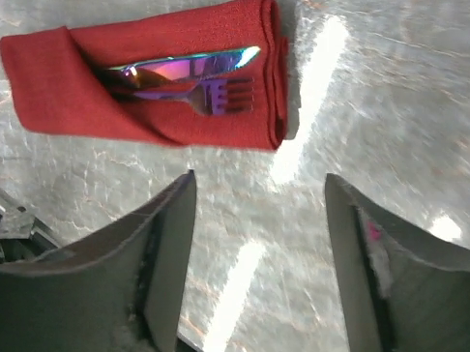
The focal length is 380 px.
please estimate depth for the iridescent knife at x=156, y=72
10 inches
